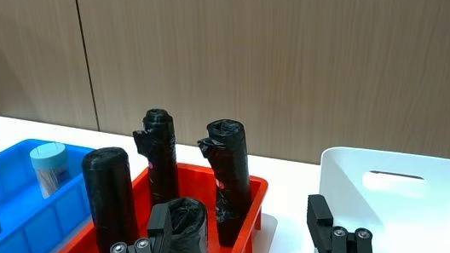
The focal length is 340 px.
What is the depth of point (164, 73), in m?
0.66
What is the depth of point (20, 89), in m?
0.78
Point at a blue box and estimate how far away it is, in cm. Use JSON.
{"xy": [34, 222], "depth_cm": 39.2}
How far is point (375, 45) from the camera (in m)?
0.52
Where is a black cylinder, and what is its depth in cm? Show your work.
Location: (106, 171)
Opposite edges: (92, 219), (135, 213)
Apparent span = √((135 − 92)² + (219 − 213)²) = 43 px
Real span ≈ 4.3 cm
Distance from the camera = focal length × real span / apparent span = 340 × 4.3 / 43 = 34.0 cm
